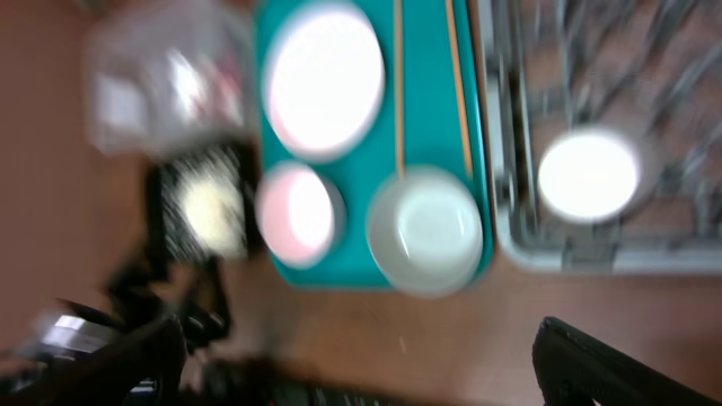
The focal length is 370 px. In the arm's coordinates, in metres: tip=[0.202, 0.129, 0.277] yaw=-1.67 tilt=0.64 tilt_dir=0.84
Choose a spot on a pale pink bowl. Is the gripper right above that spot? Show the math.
Pale pink bowl: pixel (299, 203)
Spot straight below the gripper: (499, 233)
Gap right in the image ≈ -0.269 m
Gap up in the image ≈ 0.004 m
Image right, in the arm's axes = (cos(yaw), sin(yaw)) = (cos(-1.67), sin(-1.67)) = (-0.099, -0.995)
Image up, in the arm's axes = (-sin(yaw), cos(yaw)) = (0.995, -0.099)
Move = gap right × image right + gap up × image up = -0.269 × (-0.099, -0.995) + 0.004 × (0.995, -0.099) = (0.031, 0.267) m
Goal = tip + move = (0.202, 0.129) + (0.031, 0.267) = (0.233, 0.396) m
Distance to move = √(0.031² + 0.267²) = 0.269 m
Lined up (within 0.02 m)? 0.269 ≥ 0.02, so no
